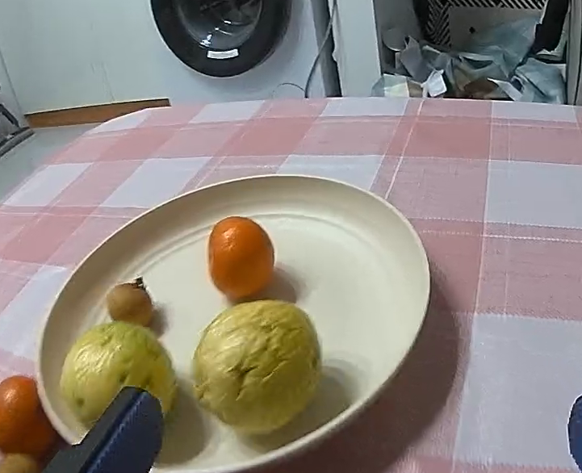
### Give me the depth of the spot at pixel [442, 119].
It's roughly 390mm from the lens.

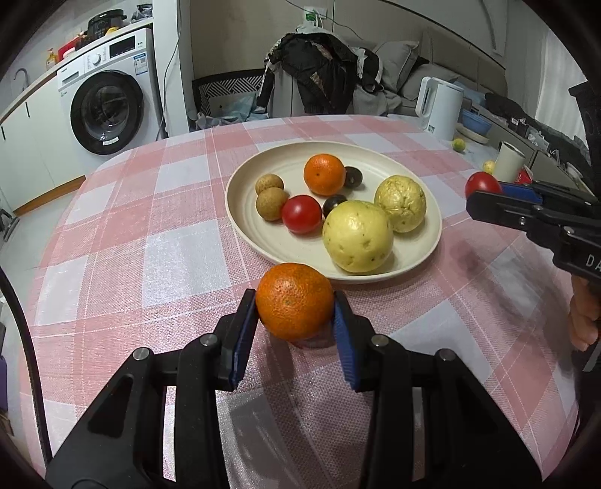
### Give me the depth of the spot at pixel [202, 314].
It's roughly 143mm from the lens.

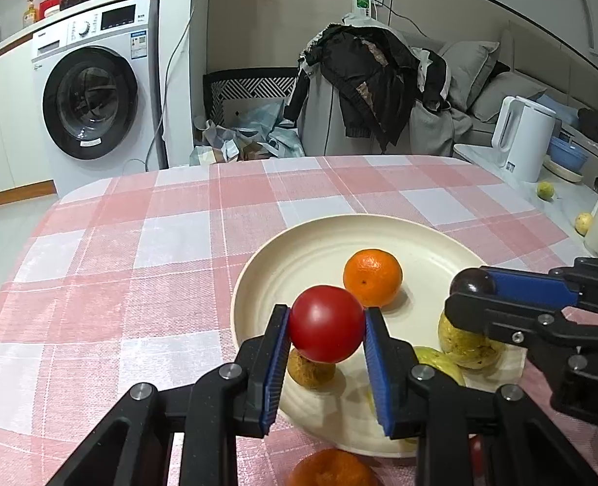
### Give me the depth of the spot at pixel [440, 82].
It's roughly 1028mm from the lens.

